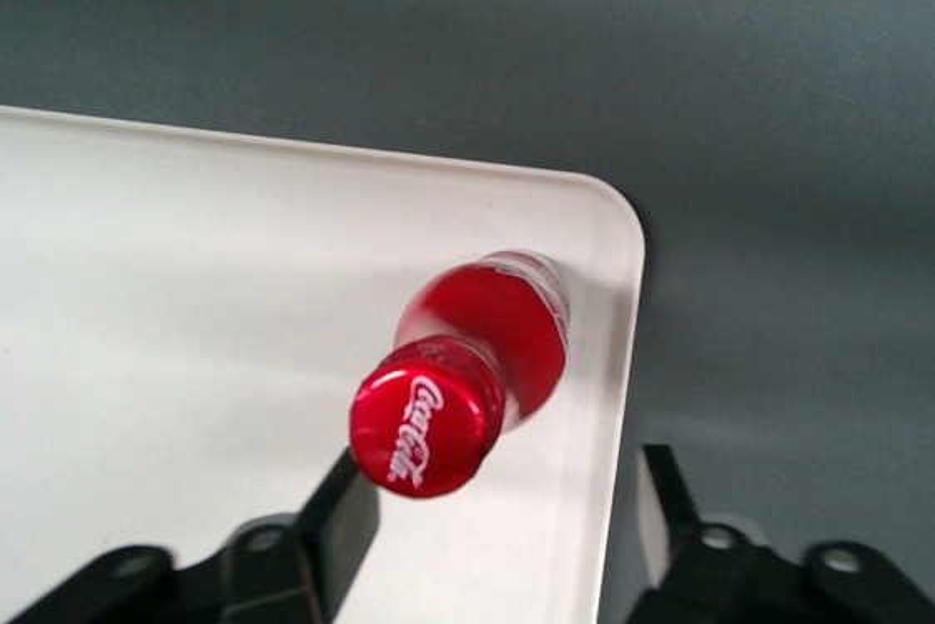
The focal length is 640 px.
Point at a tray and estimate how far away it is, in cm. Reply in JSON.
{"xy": [205, 285], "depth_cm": 30.8}
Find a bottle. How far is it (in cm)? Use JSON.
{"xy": [474, 363], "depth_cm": 12.8}
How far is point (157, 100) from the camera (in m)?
0.305
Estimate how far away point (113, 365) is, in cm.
31.1
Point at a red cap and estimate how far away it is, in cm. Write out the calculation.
Position in the image: (426, 410)
Edge pixels: (382, 485), (471, 346)
Apparent span = sqrt((471 - 382)^2 + (485 - 346)^2) = 165 px
Physical span: about 3.1 cm
Depth = focal length * physical span / apparent span = 640 * 3.1 / 165 = 12.0 cm
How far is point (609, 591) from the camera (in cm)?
31.1
